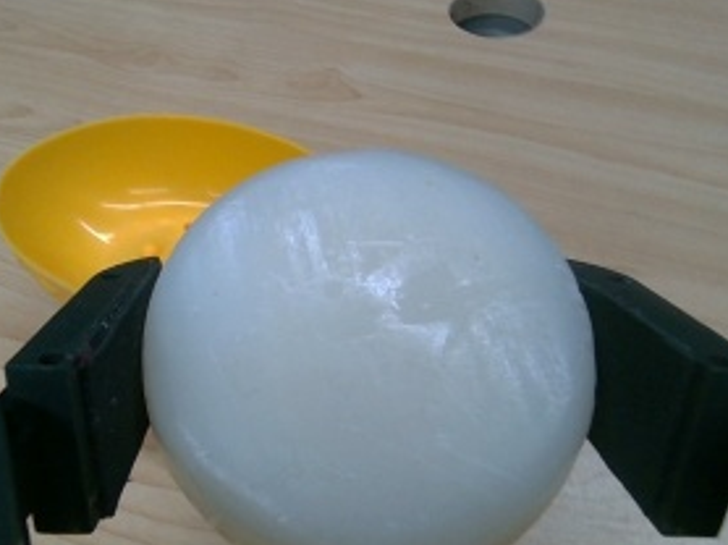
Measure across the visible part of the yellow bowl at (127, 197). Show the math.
True span ≈ 8.8 cm
Edge pixels: (7, 239), (263, 131)
Span in the image = √((263 - 7)² + (239 - 131)²) = 278 px
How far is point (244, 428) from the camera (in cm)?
7.2
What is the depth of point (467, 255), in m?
0.08
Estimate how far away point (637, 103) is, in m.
0.26
